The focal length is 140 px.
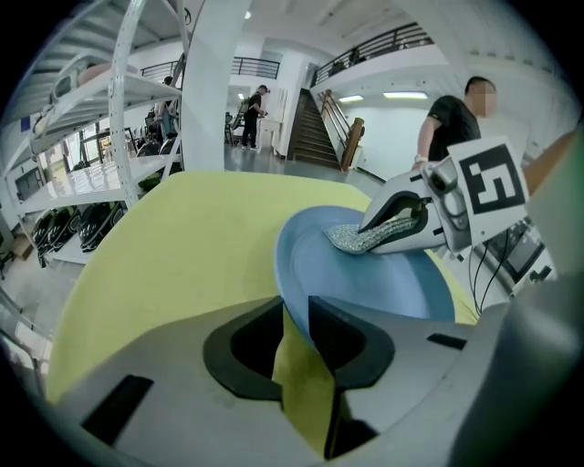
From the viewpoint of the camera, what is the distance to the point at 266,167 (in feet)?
6.62

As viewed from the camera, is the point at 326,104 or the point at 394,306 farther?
the point at 326,104

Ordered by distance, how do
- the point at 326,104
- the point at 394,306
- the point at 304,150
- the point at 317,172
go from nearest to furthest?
the point at 394,306
the point at 317,172
the point at 304,150
the point at 326,104

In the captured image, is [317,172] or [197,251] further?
[317,172]

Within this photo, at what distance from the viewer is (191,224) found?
0.18 m

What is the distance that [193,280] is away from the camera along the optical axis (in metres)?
0.12

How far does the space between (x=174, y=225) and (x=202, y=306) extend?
0.451ft

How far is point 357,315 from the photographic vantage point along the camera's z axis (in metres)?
0.07

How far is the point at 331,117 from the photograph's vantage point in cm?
318.7

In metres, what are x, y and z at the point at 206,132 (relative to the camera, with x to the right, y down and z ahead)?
(-0.518, -0.577, 0.617)

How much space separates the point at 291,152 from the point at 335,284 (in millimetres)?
2871

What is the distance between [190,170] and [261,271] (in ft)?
3.03

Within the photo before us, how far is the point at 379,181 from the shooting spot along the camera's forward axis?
10.625 feet

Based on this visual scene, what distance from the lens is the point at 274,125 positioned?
2441mm

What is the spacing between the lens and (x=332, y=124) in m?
3.19

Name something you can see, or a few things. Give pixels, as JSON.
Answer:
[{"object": "yellow foam mat", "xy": [165, 247]}]

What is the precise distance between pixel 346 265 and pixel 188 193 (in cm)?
31.8

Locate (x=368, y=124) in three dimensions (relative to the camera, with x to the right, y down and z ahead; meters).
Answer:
(2.148, -3.188, 3.201)
